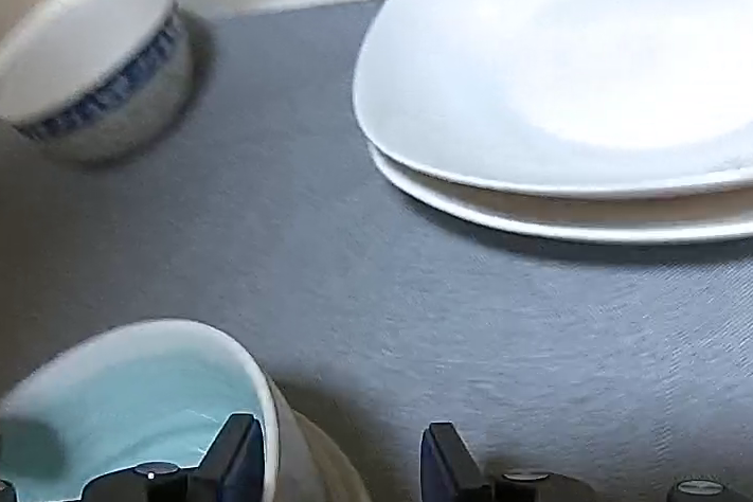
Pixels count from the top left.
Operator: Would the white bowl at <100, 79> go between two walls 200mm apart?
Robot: yes
